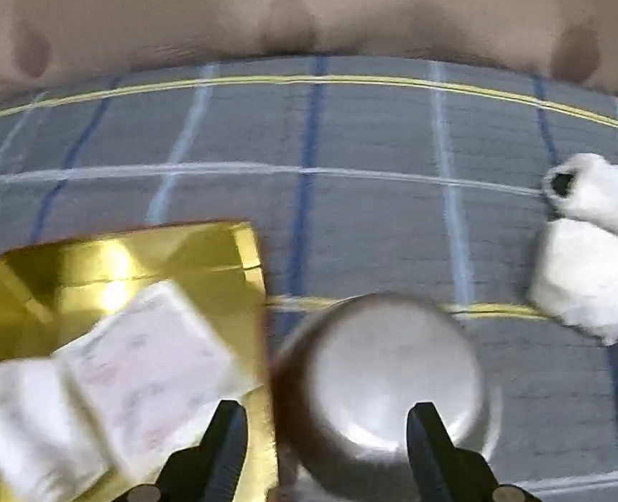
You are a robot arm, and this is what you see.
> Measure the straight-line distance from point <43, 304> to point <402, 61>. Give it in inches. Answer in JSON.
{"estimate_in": 14.0}
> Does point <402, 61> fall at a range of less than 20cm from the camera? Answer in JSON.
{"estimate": false}
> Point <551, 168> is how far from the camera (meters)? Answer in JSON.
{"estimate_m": 0.325}
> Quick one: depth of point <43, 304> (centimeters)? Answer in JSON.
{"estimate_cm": 25.5}
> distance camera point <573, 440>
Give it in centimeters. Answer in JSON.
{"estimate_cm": 20.0}
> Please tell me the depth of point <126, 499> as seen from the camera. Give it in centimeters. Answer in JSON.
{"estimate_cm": 7.0}
